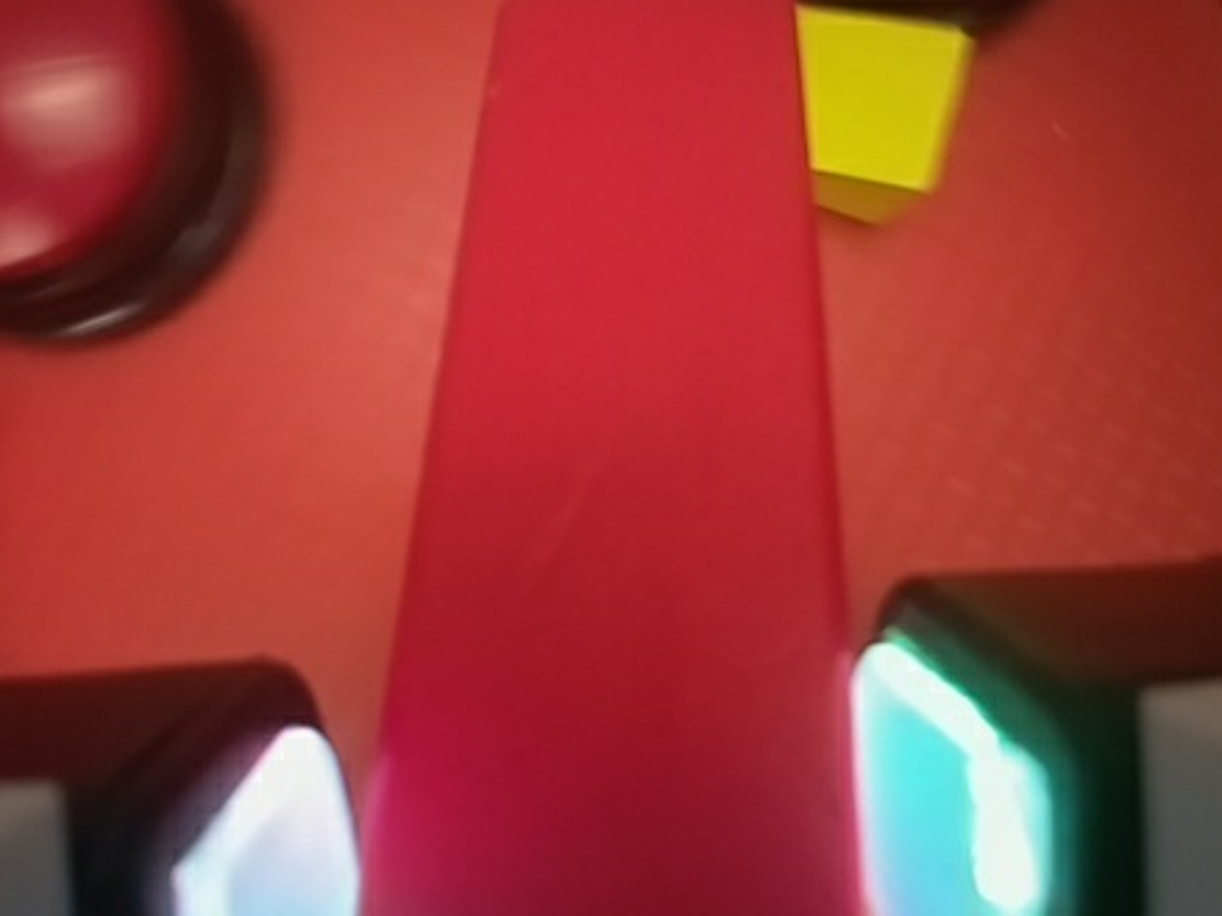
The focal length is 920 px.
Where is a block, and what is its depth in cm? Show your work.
Location: (883, 76)
Endpoints: (863, 221), (887, 19)
Span in the image = sqrt((887 - 863)^2 + (221 - 19)^2) = 203 px
Physical span: about 3.6 cm
Distance from the camera = focal length * physical span / span in the image = 920 * 3.6 / 203 = 16.3 cm
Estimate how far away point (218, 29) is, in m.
0.181
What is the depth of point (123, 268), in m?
0.174
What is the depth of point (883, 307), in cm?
18.2
